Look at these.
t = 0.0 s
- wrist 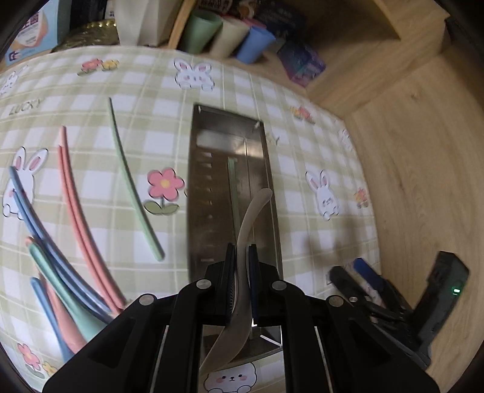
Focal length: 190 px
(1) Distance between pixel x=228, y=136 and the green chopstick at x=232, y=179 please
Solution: About 0.065 m.
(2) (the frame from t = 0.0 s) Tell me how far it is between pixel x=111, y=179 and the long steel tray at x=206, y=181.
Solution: About 0.111 m.
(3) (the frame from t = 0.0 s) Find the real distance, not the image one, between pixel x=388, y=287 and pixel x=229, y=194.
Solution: About 0.240 m.
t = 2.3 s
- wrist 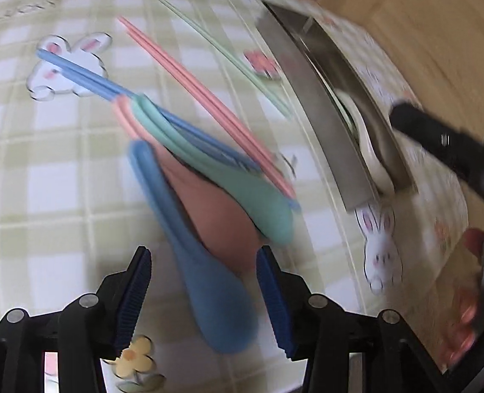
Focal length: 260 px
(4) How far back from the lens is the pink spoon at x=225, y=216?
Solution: About 0.158 m.
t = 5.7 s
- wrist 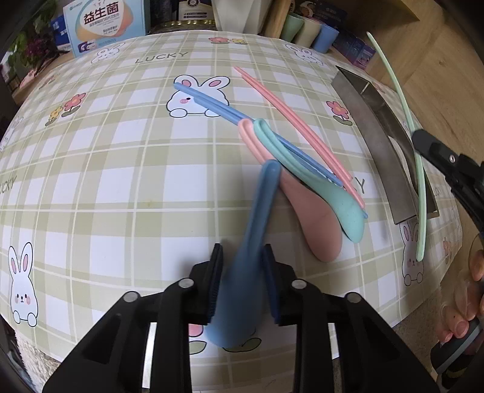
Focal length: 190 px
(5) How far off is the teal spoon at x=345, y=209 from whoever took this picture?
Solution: About 0.142 m.
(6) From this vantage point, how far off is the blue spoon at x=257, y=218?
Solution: About 0.138 m.
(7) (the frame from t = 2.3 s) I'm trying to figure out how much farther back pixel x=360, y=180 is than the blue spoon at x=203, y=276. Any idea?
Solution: About 0.067 m.
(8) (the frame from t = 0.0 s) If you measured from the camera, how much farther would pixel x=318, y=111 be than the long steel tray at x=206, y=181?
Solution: About 0.222 m.
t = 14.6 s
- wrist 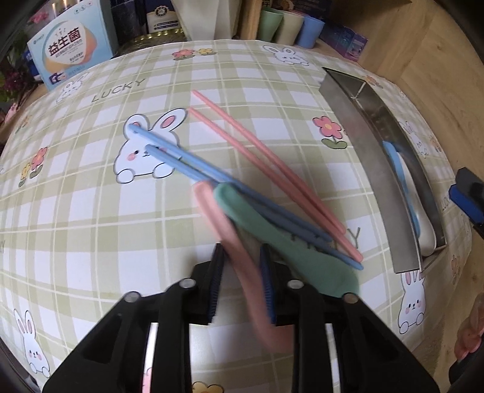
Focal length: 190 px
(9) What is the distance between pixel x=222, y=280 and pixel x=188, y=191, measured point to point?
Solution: About 0.074 m.
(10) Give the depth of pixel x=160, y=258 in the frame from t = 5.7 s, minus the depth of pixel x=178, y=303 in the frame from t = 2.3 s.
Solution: -0.022 m.
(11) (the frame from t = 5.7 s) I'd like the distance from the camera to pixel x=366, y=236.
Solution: About 0.157 m.
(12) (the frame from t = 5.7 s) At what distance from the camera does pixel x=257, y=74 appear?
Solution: About 0.230 m.
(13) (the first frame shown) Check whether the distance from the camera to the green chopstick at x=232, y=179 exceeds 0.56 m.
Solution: No.
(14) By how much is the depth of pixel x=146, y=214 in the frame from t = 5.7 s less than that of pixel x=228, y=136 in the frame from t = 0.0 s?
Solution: 0.121 m.
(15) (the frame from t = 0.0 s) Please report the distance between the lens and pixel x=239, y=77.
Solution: About 0.319 m.
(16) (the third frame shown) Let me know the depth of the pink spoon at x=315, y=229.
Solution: About 0.135 m.
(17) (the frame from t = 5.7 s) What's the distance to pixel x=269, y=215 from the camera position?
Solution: About 0.147 m.
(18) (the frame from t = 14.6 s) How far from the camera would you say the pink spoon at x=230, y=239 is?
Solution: About 0.131 m.
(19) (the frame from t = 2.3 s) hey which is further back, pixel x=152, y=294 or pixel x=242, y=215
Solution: Pixel x=242, y=215.
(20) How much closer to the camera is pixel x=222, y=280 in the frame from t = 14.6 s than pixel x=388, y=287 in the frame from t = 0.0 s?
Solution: 0.035 m.
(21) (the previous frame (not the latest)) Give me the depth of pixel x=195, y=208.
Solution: About 0.140 m.
